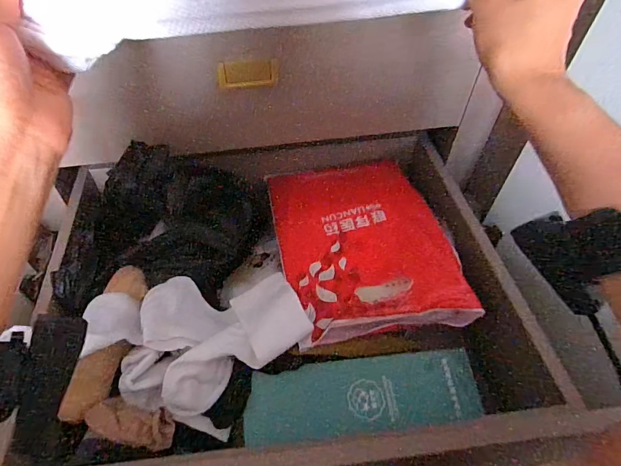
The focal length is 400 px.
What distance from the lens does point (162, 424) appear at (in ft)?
1.534

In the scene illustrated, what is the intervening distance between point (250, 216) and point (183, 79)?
214 millimetres

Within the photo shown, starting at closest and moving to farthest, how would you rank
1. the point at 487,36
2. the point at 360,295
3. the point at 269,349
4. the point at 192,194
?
the point at 487,36 → the point at 269,349 → the point at 360,295 → the point at 192,194

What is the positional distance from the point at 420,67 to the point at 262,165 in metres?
0.257

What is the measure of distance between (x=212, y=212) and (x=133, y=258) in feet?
0.417

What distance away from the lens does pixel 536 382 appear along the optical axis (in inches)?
17.83

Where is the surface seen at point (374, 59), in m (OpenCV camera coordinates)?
(0.086, -0.240, 0.547)

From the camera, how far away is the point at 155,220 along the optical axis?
541mm

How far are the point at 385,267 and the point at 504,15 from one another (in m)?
0.328

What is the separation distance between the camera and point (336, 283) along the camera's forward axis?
1.745 feet

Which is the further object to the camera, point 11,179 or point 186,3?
point 186,3

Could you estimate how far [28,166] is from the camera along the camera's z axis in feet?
0.646

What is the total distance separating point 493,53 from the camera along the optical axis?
278 millimetres

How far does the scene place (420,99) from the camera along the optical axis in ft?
1.909

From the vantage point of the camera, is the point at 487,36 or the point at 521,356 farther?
the point at 521,356

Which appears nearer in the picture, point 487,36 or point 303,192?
point 487,36

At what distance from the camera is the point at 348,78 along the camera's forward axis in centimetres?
55.8

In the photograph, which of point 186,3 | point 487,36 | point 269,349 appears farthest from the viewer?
point 269,349

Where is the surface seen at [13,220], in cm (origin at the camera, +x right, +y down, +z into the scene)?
(-15.7, -0.7, 19.5)

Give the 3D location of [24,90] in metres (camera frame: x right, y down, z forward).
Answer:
(-0.152, -0.076, 0.193)

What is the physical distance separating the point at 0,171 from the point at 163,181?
356 millimetres

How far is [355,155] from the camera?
623mm

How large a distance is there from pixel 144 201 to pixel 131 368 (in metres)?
0.215
